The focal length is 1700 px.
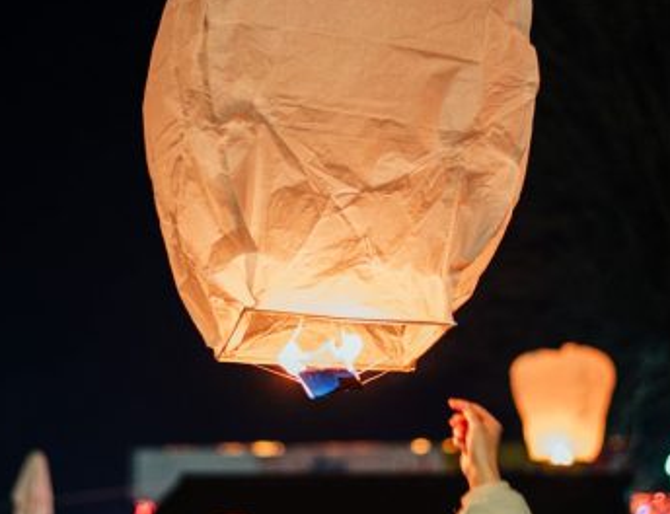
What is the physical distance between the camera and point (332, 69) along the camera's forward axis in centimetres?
420

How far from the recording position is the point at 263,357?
15.9 feet

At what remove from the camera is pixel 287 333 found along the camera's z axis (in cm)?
481

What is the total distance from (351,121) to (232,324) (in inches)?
25.9

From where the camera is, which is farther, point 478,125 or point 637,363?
point 637,363

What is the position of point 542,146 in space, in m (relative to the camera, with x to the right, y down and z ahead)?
(3.23, -1.71, 26.63)

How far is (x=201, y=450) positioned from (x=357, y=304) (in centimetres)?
5482

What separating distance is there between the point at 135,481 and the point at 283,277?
5486cm

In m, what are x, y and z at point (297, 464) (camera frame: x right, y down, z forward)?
(-1.34, 7.36, 59.94)

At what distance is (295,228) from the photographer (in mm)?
4308

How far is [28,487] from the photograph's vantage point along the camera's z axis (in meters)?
21.1

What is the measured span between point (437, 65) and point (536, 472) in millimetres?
23727

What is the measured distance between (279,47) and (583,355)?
9606 millimetres

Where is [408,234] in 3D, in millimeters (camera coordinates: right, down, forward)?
(188, -58, 4392)

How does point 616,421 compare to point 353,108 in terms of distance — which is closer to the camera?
point 353,108

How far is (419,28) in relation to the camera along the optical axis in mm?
4300

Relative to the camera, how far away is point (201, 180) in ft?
14.0

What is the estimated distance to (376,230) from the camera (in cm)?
436

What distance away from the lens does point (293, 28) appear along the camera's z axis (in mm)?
4183

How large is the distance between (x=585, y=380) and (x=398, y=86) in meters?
9.18

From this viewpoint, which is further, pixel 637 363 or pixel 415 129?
pixel 637 363
